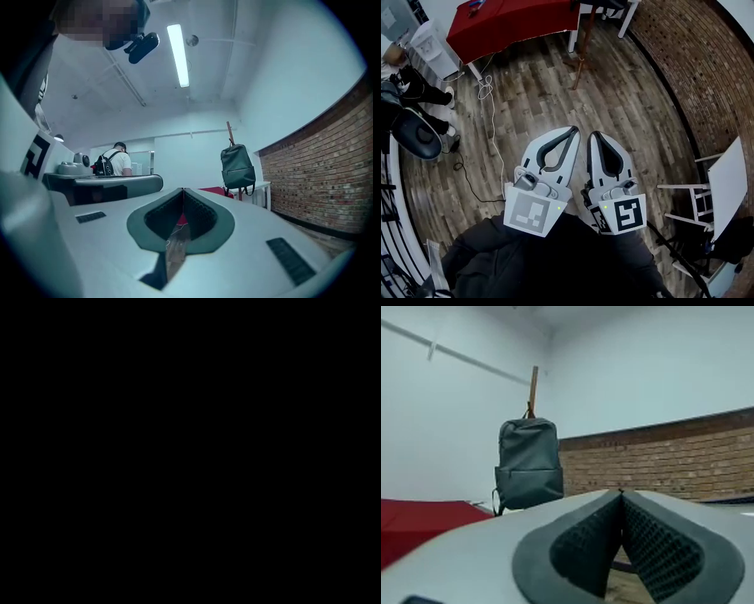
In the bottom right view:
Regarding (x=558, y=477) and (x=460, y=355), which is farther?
(x=460, y=355)

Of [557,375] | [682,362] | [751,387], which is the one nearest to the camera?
[751,387]

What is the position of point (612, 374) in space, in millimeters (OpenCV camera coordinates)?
(424, -773, 1698)

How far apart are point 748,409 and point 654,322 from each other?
1.155 meters

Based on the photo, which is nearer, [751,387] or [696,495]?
[751,387]

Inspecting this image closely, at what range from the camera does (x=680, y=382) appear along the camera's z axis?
4.135ft

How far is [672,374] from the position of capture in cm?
129.4

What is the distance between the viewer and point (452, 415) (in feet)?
5.457

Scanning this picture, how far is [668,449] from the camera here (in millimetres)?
1506

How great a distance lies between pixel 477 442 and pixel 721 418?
2.165m

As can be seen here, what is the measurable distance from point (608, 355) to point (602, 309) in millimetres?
649

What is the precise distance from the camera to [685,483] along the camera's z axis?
1.422 meters

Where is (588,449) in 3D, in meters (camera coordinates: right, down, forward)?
(0.232, -0.058, 2.130)

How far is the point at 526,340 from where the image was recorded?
207.2 centimetres

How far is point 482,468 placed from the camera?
6.254ft

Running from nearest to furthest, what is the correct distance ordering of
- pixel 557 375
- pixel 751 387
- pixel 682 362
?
pixel 751 387 → pixel 682 362 → pixel 557 375

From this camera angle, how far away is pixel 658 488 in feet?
5.219

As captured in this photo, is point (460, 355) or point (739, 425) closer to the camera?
point (739, 425)

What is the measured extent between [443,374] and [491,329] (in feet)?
2.309

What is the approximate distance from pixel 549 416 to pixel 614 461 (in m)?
0.996

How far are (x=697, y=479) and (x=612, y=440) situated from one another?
0.891m

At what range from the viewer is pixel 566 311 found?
76.78 inches

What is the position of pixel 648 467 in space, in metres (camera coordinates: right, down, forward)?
(0.714, 0.134, 1.648)
